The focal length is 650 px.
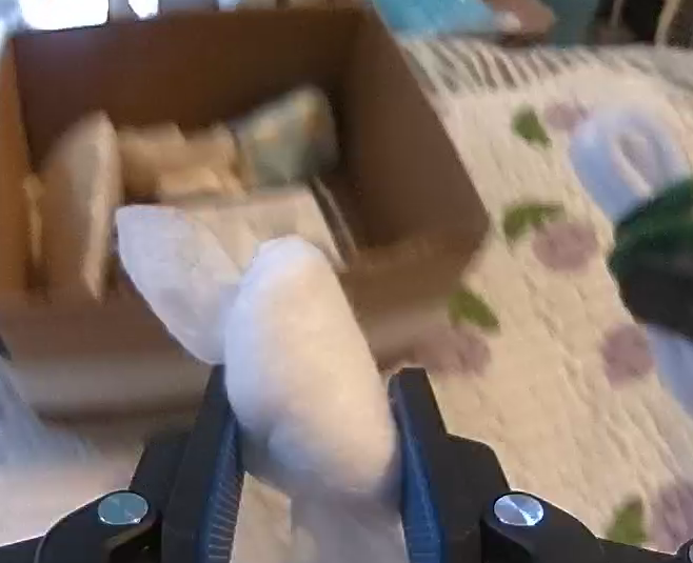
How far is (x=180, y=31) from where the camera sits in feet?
1.104

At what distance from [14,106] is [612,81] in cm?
44.9

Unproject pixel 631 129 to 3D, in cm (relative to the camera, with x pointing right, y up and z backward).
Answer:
(8.8, 4.5, -18.3)

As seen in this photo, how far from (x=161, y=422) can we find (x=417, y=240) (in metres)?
0.162

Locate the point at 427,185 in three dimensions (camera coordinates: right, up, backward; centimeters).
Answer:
(4.1, 4.8, -32.7)

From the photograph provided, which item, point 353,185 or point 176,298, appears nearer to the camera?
point 176,298

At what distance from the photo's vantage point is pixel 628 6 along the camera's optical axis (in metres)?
2.263

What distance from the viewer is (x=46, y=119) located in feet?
1.143

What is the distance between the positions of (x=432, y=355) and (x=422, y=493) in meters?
0.279

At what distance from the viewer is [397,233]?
0.363 m

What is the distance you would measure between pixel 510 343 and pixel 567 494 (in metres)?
0.098

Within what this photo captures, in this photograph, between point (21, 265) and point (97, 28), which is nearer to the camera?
point (21, 265)

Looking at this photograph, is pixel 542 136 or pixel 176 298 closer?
pixel 176 298

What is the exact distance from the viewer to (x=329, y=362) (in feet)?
0.355

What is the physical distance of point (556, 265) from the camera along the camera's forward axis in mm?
403

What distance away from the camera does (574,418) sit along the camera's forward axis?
1.138 feet

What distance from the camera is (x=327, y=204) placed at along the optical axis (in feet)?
1.111

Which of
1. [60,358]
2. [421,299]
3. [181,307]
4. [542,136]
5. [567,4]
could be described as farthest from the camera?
[567,4]

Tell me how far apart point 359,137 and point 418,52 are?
0.195 m

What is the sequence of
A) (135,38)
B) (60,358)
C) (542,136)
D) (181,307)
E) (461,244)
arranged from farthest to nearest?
1. (542,136)
2. (135,38)
3. (461,244)
4. (60,358)
5. (181,307)

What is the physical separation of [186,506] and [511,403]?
295 millimetres

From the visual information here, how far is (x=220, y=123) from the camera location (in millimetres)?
401

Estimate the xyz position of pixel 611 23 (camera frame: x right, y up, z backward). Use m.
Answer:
(1.082, 1.014, -2.319)
